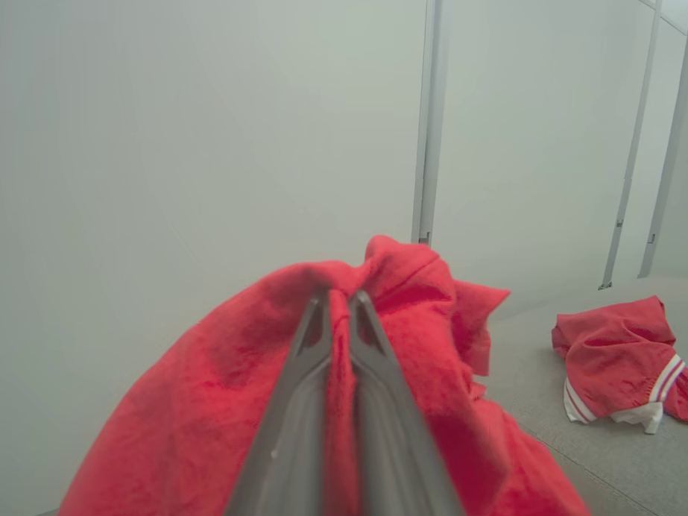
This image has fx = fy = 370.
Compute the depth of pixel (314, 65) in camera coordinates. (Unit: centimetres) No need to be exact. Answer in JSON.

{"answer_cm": 68}

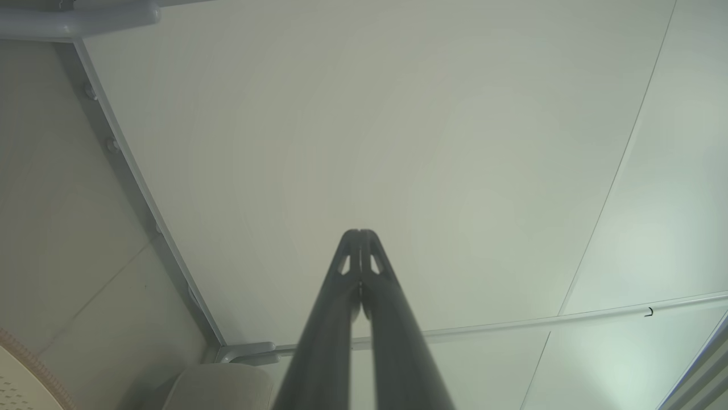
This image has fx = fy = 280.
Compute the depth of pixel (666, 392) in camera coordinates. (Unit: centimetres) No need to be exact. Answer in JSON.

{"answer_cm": 125}

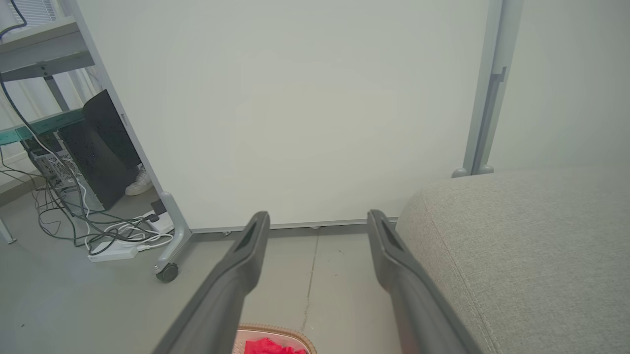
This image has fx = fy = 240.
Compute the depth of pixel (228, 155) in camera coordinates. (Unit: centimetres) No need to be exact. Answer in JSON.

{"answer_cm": 73}

